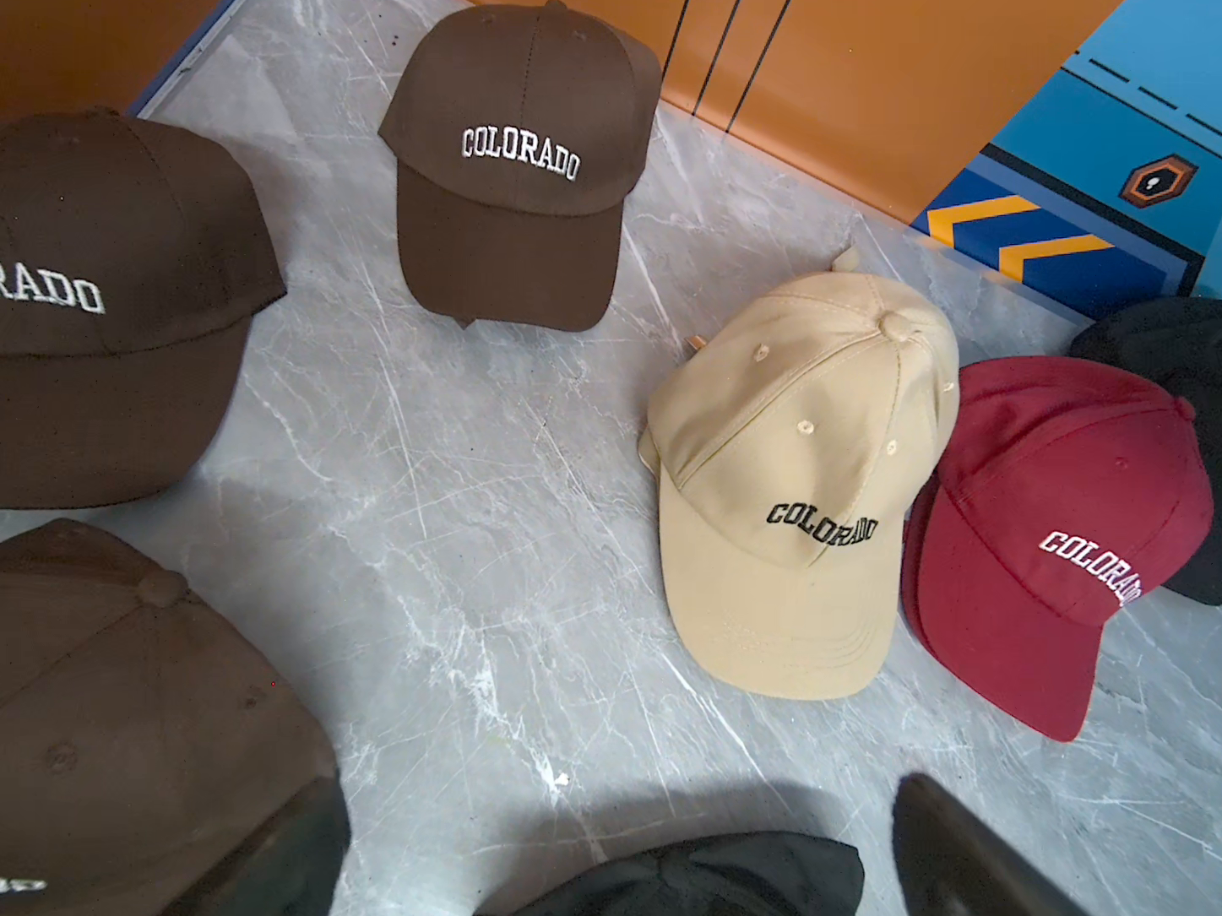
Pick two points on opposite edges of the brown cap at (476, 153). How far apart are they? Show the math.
Actual size ≈ 18.6 cm
Endpoints: (380, 129), (629, 192)
Size in pixels = √((629 − 380)² + (192 − 129)²) = 257 px
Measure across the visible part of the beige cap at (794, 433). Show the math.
Actual size ≈ 23.7 cm
Endpoints: (723, 679), (842, 273)
Size in pixels = √((842 − 723)² + (679 − 273)²) = 423 px
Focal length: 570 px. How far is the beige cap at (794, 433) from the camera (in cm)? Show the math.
Depth = focal length × actual size / size in pixels = 570 × 23.7 / 423 = 31.9 cm
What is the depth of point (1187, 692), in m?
0.465
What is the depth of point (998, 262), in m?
0.579
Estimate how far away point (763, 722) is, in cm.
36.9
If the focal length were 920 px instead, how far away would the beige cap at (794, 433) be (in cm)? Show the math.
Depth = focal length × actual size / size in pixels = 920 × 23.7 / 423 = 51.5 cm
